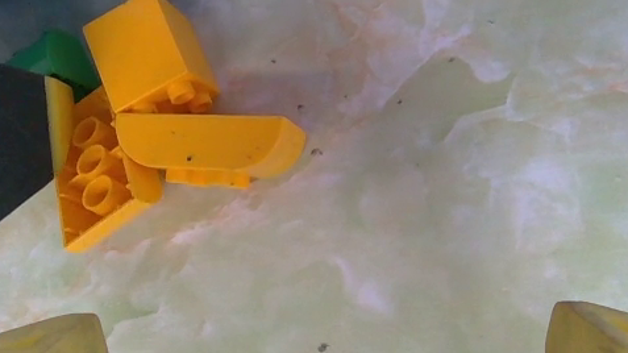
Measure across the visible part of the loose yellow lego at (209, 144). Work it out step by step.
True size ≈ 2.5 cm
Edges: (209, 184), (210, 114)
Size in the image = √((210 - 209)² + (184 - 114)²) = 70 px
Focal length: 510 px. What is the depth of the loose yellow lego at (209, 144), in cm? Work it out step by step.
Distance = focal length × true size / size in the image = 510 × 2.5 / 70 = 18.2 cm
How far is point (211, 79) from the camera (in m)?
0.21
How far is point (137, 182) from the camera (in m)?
0.18
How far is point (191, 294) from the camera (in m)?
0.20
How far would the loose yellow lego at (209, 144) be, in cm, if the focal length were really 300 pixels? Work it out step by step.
Distance = focal length × true size / size in the image = 300 × 2.5 / 70 = 10.7 cm
